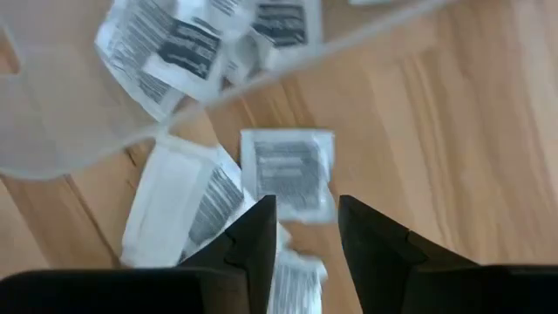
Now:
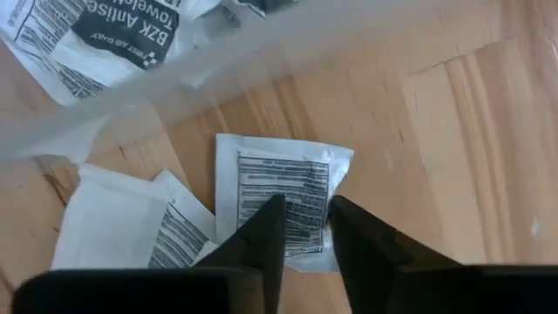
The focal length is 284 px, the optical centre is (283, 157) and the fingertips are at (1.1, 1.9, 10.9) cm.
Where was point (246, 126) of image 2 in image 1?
[263, 113]
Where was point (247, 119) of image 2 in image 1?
[264, 108]
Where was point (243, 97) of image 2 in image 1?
[261, 91]
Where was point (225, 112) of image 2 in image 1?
[249, 104]
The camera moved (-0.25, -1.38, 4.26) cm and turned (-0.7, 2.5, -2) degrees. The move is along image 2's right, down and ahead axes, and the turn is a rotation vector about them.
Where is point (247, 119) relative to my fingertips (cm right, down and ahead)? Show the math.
In image 1: (264, 108)
Lens distortion: small
Corrected for the turn = (264, 108) rotated by (0.7, -2.5, 2) degrees = (253, 103)
Disparity in y = 103 - 119 = -16 px
Pixels from centre = 103 - 157 = -54 px
Depth = (focal length · move down - pixels from centre · move ahead) / disparity = (284 · (-1.38) - (-54) · 4.26) / (-16) = (-391.92 - (-230.04)) / (-16) = -161.88 / (-16) = 10.1 cm
Right of the camera = (x - centre x) · depth / focal length = (247 - 283) · 10.1 / 284 = -1.3 cm
Down from the camera = (y - centre y) · depth / focal length = (119 - 157) · 10.1 / 284 = -1.4 cm
From the fingertips = (right, down, depth) - fingertips = (-1.3, -1.4, 10.1) - (1.1, 1.9, 10.9) = (-2.4, -3.3, -0.8) cm
Is that point where the fingertips would close? no
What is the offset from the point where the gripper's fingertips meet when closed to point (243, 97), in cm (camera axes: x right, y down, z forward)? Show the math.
In image 1: (261, 91)
Lens distortion: small
Corrected for the turn = (261, 91) rotated by (0.7, -2.5, 2) degrees = (251, 86)
Disparity in y = 86 - 97 = -11 px
Pixels from centre = 86 - 157 = -71 px
Depth = (focal length · move down - pixels from centre · move ahead) / disparity = (284 · (-1.38) - (-71) · 4.26) / (-11) = (-391.92 - (-302.46)) / (-11) = -89.46 / (-11) = 8.1 cm
Right of the camera = (x - centre x) · depth / focal length = (243 - 283) · 8.1 / 284 = -1.1 cm
Down from the camera = (y - centre y) · depth / focal length = (97 - 157) · 8.1 / 284 = -1.7 cm
From the fingertips = (right, down, depth) - fingertips = (-1.1, -1.7, 8.1) - (1.1, 1.9, 10.9) = (-2.2, -3.6, -2.8) cm
Is that point where the fingertips would close? no
